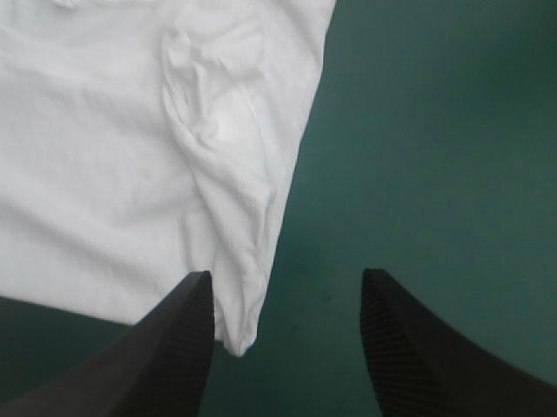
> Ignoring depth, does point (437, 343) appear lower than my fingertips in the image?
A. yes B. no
A
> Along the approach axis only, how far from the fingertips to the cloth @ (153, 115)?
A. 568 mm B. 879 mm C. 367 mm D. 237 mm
D
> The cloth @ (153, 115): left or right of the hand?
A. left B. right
A
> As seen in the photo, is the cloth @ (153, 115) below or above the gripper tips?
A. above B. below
A
